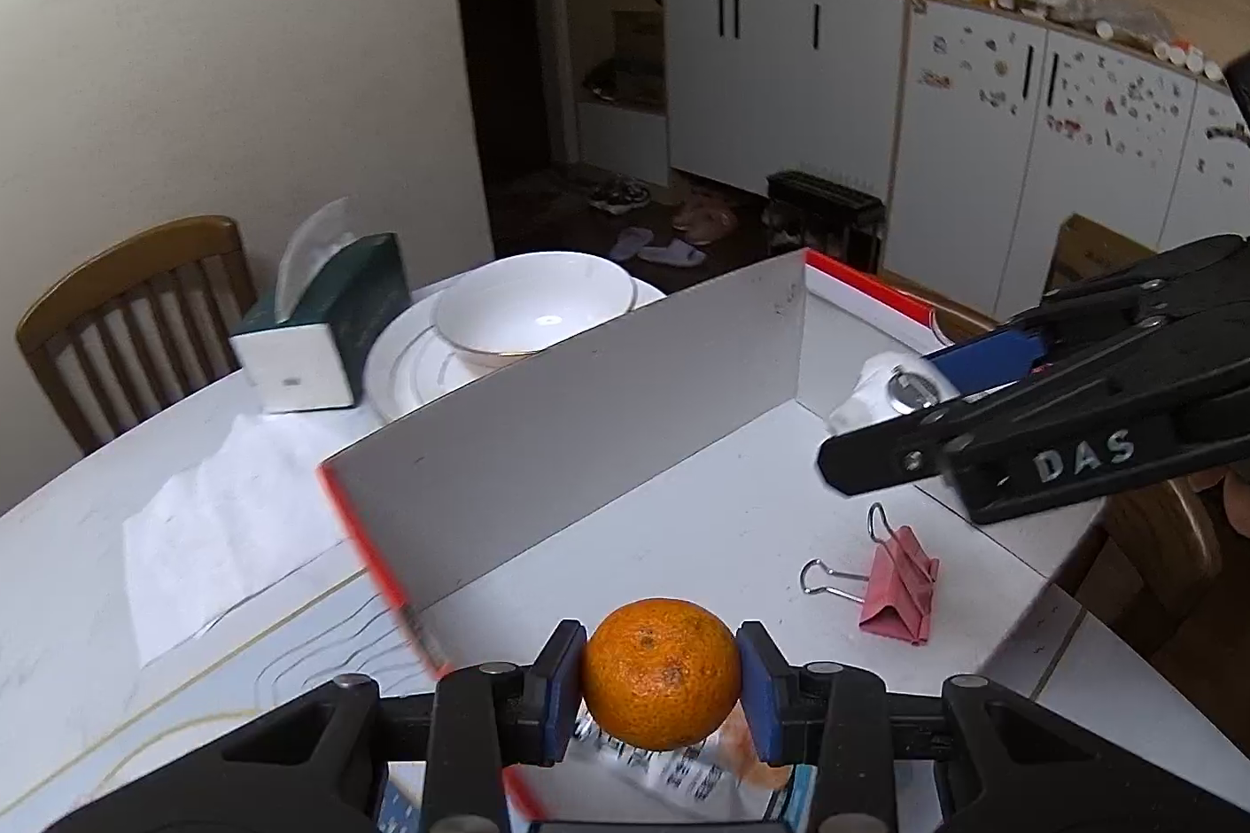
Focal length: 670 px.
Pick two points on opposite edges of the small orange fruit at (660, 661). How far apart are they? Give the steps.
Physical span ~ 3.2 cm
Edges: (660, 598), (660, 750)
Apparent span = 750 - 598 = 152 px
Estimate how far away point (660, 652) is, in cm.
12.9
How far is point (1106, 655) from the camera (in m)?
0.28
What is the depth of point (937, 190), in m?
1.66
